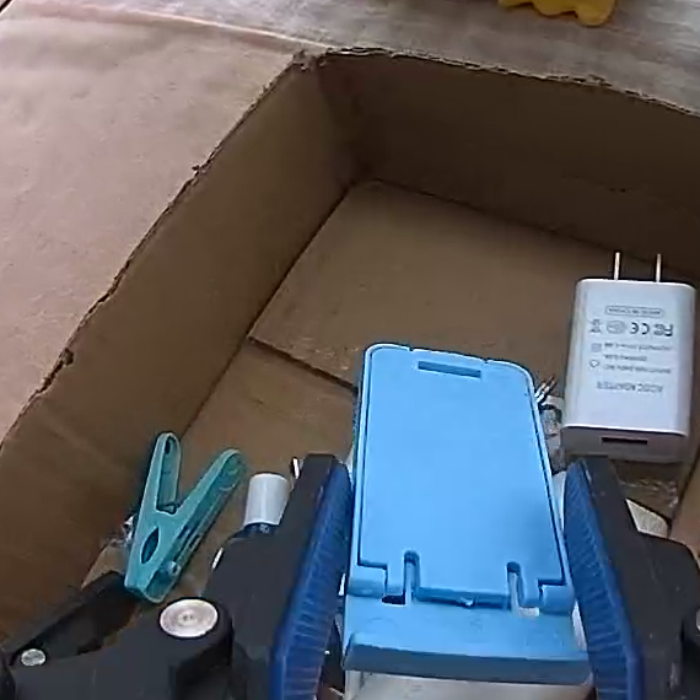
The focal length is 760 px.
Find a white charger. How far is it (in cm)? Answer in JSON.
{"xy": [631, 345], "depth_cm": 20.3}
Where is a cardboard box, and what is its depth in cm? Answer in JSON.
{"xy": [386, 195], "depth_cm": 28.2}
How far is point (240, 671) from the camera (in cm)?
7.1
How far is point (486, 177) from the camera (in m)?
0.258
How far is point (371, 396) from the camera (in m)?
0.132
